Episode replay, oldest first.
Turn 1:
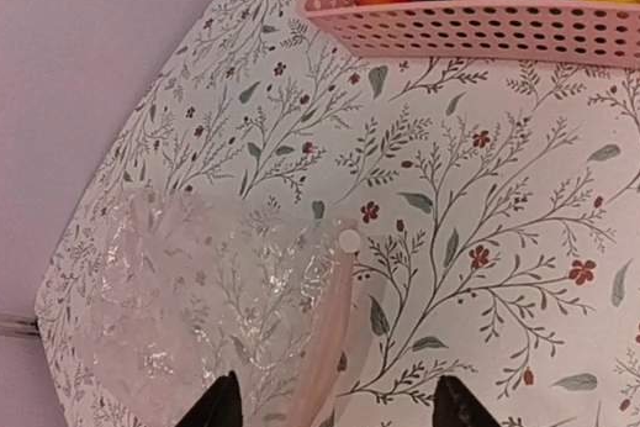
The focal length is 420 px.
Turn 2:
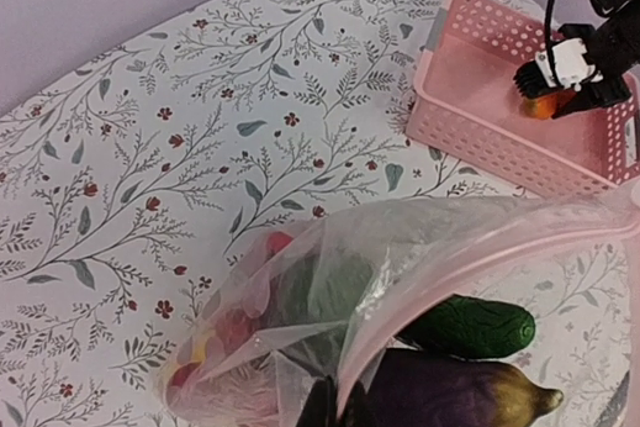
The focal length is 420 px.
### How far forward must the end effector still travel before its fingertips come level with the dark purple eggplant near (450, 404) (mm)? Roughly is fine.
53 mm.

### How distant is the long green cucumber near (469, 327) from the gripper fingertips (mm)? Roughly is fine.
131 mm.

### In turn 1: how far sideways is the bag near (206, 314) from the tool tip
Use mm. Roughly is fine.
131 mm to the left.

